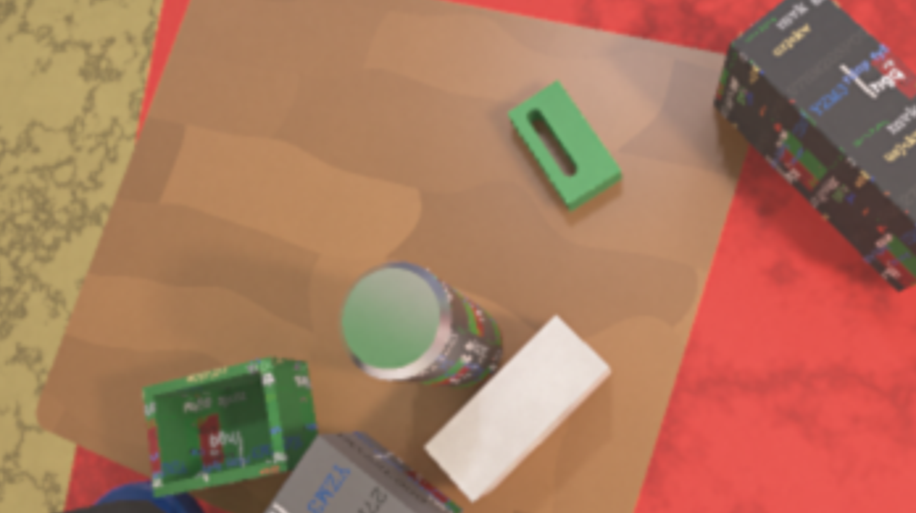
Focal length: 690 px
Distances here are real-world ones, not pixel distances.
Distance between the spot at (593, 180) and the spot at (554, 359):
5 in
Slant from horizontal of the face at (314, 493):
0°
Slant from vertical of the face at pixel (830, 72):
90°
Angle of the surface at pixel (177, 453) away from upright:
0°
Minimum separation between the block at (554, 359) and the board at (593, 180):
3 in
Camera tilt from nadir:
19°
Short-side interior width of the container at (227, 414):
2 in
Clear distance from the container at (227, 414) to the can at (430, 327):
3 in
